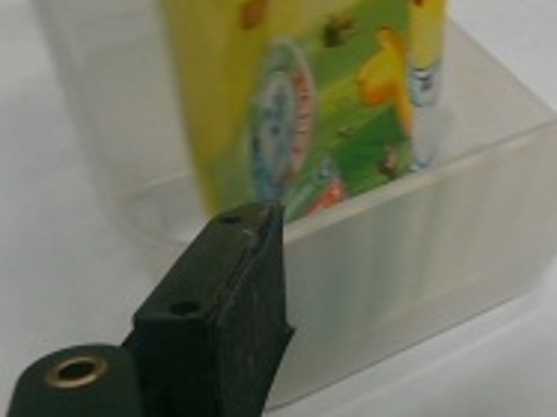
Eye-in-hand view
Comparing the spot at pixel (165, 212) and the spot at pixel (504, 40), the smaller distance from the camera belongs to the spot at pixel (165, 212).
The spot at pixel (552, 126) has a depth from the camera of 14.8 cm.
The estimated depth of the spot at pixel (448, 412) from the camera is 19.4 cm.
